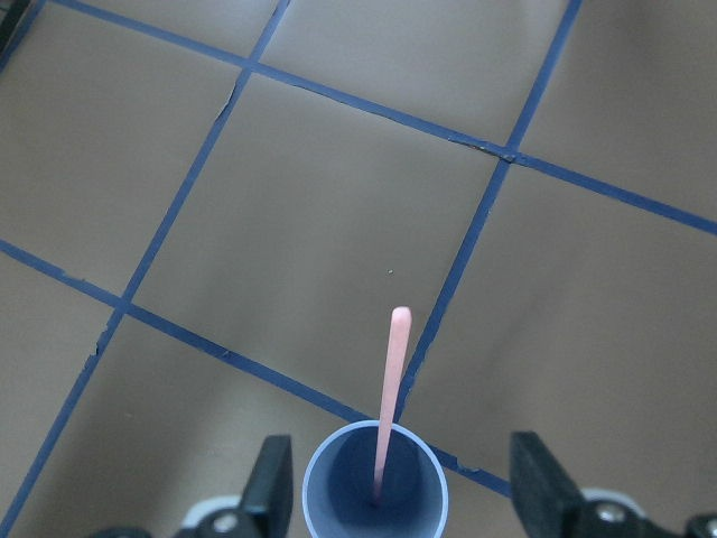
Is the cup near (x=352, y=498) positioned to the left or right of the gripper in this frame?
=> Left
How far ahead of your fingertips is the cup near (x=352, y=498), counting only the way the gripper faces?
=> 192 mm
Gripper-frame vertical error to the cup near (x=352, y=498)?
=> 124 mm down
